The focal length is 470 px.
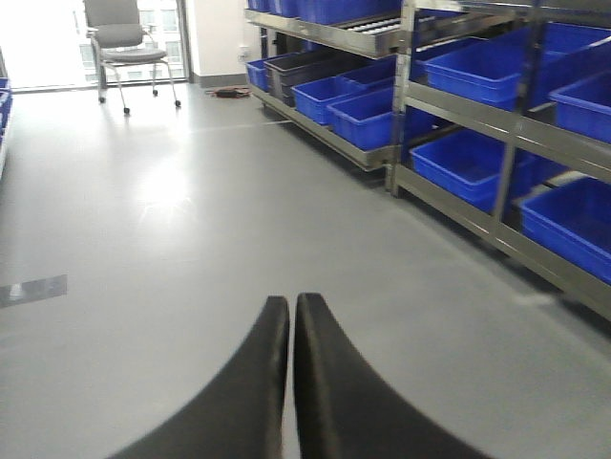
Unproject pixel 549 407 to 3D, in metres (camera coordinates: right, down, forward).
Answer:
(0.665, 0.517, 1.236)

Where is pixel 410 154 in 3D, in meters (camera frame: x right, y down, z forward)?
(0.582, -0.271, 2.359)

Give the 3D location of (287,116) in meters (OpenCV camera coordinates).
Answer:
(-0.039, -0.631, 3.221)

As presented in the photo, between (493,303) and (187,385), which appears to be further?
(493,303)

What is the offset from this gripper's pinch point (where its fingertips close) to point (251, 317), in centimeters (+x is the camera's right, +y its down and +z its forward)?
(-14.0, 33.5, 145.9)

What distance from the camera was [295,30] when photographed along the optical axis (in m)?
2.93

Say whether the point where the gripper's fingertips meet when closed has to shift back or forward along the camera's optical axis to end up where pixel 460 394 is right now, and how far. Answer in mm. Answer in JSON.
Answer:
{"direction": "forward", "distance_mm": 1161}

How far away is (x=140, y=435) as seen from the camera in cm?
119.4

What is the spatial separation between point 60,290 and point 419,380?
4.188ft

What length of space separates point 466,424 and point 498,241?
79.5 centimetres

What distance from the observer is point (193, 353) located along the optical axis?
4.724ft

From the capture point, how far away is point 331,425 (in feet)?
0.22

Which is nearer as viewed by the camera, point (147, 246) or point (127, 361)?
point (127, 361)

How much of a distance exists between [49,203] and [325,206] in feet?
4.47

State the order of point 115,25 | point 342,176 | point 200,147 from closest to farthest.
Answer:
point 342,176
point 200,147
point 115,25

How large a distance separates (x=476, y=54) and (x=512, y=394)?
4.587 ft

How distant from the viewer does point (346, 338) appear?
0.306ft

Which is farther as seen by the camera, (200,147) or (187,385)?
(200,147)

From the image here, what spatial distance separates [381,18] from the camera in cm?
260.7

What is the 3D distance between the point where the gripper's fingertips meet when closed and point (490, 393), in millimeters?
1361

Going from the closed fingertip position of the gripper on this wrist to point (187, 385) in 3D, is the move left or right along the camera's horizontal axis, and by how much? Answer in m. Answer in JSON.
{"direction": "left", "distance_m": 0.297}

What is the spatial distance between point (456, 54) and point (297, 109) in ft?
4.07

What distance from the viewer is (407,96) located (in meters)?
2.16

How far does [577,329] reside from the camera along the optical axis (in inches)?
59.06

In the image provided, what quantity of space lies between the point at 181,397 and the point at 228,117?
8.779 ft

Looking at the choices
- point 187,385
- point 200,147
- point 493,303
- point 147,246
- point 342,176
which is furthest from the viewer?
point 200,147

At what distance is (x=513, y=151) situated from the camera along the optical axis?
1.65 meters
